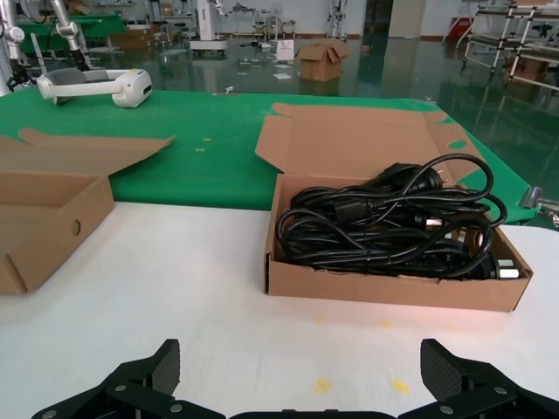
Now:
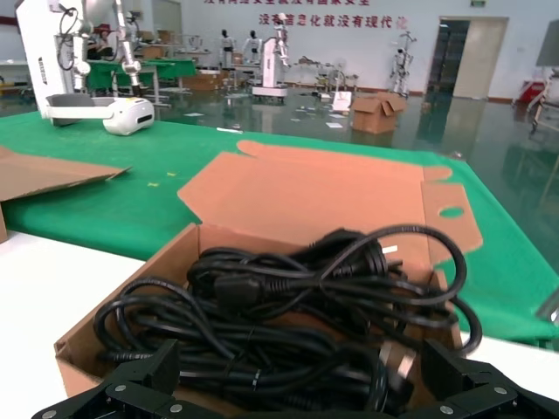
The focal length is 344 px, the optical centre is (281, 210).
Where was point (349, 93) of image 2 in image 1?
[292, 41]
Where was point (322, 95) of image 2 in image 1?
[263, 45]
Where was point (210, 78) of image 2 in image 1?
[140, 33]
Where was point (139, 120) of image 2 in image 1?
[144, 92]
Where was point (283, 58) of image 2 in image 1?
[219, 7]
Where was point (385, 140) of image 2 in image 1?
[333, 87]
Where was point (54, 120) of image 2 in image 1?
[58, 98]
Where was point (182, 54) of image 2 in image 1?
[103, 7]
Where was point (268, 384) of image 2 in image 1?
[397, 257]
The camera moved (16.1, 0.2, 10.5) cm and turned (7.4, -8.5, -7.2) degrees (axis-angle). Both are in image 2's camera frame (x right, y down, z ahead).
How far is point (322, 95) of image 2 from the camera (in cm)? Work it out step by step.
Match in image 1: (263, 45)
Lens distortion: small
Without the rotation = (263, 45) rotated by (-7.4, 8.5, 7.2) degrees = (331, 98)
Parallax in x = 331 − 322 = 9 px, too small to triangulate
Depth ≈ 593.6 cm
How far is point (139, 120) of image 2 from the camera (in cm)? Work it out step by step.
Match in image 1: (144, 92)
Lens distortion: small
Without the rotation = (144, 92) rotated by (-7.4, 8.5, 7.2) degrees = (216, 132)
Parallax in x = 216 − 139 = 77 px
Pixels from centre = 216 − 281 = -65 px
Depth = (focal length × move right − pixels from centre × move ahead) ÷ parallax = (344 × 16.1 − (-65) × 10.5) ÷ 77 = (5538.4 − (-682.5)) ÷ 77 = 6220.9 ÷ 77 = 80.8 cm
